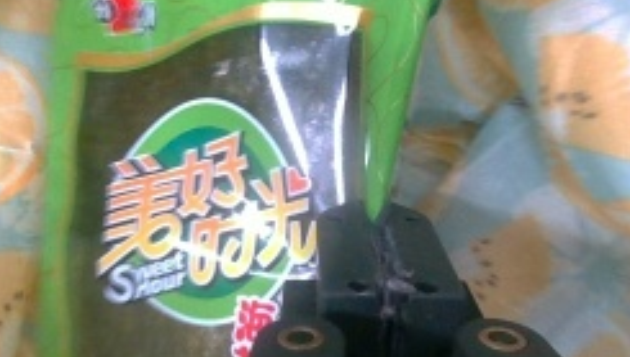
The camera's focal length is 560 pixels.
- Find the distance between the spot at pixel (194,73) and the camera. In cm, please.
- It's about 12.2 cm away.
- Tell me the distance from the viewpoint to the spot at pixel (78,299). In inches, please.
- The depth is 4.9 in.
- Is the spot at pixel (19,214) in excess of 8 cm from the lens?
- yes
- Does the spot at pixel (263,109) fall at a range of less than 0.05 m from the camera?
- no
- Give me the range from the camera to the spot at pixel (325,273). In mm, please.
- Approximately 83 mm.
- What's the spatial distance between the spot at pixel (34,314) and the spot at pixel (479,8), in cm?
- approx 13.6 cm
